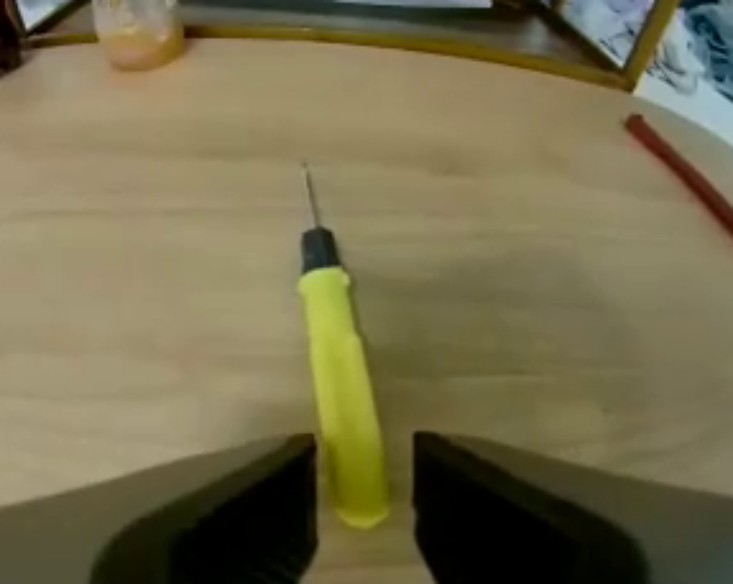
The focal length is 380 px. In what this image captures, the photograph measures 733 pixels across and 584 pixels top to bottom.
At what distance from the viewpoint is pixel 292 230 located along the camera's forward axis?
0.170 metres

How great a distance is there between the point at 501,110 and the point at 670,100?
24.99 inches

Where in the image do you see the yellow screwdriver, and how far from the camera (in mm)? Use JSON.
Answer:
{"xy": [343, 378], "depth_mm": 126}

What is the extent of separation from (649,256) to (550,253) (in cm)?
7.0

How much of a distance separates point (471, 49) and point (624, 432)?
32.4 centimetres

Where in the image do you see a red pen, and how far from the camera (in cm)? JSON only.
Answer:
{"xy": [688, 177], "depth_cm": 23.6}

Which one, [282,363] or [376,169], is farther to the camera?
[376,169]

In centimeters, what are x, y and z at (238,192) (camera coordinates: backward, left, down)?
(-17.9, 6.3, -4.8)

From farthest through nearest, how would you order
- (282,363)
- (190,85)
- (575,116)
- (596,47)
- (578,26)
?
(578,26), (596,47), (575,116), (190,85), (282,363)

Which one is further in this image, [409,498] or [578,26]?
[578,26]

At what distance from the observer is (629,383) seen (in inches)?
5.70

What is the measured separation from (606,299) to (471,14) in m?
0.496

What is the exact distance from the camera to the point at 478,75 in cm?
28.6

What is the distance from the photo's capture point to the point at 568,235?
7.44 inches

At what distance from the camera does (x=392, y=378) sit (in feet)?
0.452

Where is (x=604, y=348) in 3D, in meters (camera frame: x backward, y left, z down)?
(-0.153, -0.103, 0.026)

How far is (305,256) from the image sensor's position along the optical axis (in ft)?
0.511

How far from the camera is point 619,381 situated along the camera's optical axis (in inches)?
5.71

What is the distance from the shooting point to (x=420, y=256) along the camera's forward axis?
0.558 feet
